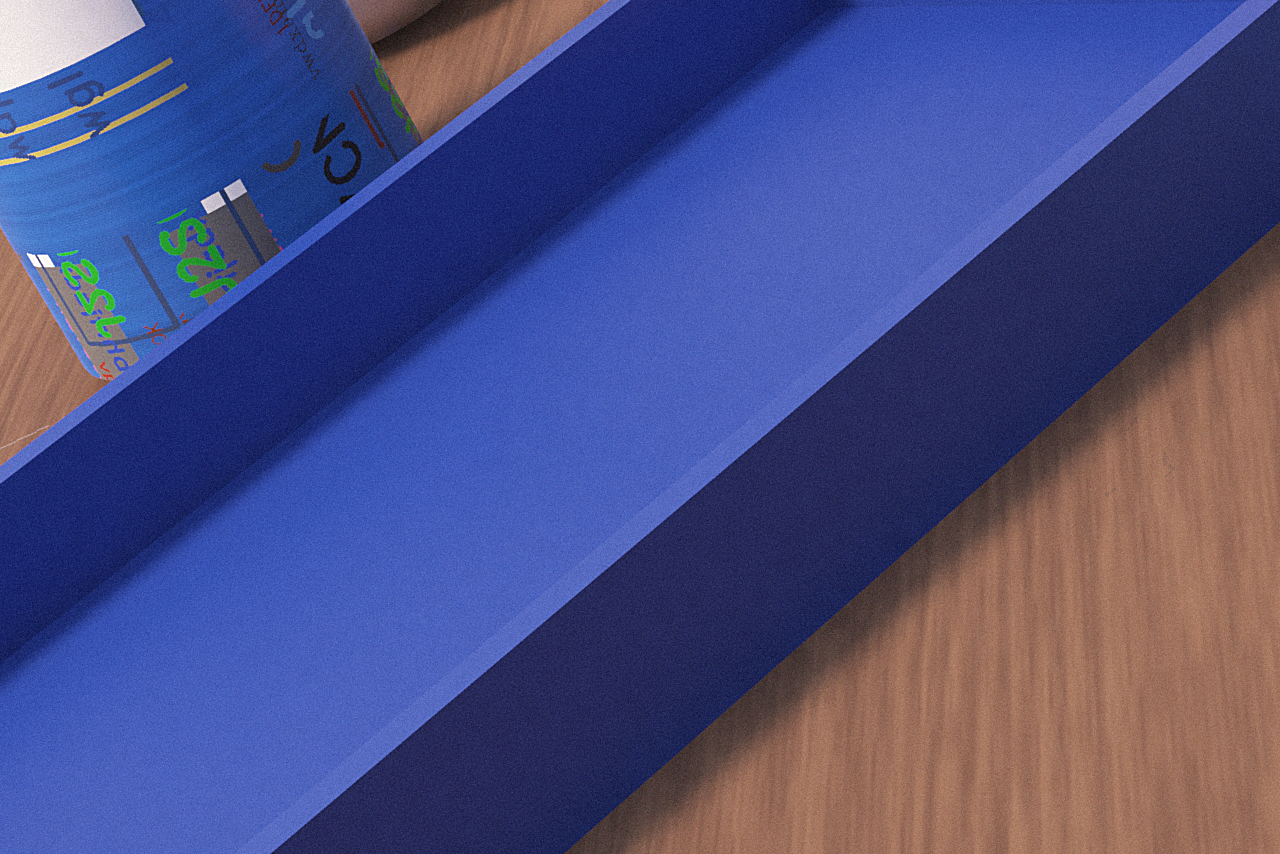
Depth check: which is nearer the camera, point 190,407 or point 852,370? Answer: point 852,370
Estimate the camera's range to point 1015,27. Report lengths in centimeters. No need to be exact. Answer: 76 centimeters
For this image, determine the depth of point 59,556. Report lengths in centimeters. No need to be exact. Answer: 73 centimeters
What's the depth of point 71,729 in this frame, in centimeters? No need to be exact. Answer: 69 centimeters
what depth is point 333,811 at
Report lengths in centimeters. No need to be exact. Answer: 56 centimeters
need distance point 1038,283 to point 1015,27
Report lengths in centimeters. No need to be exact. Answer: 15 centimeters
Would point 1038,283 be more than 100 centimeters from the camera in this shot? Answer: nope
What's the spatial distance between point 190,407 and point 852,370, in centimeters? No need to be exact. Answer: 18 centimeters
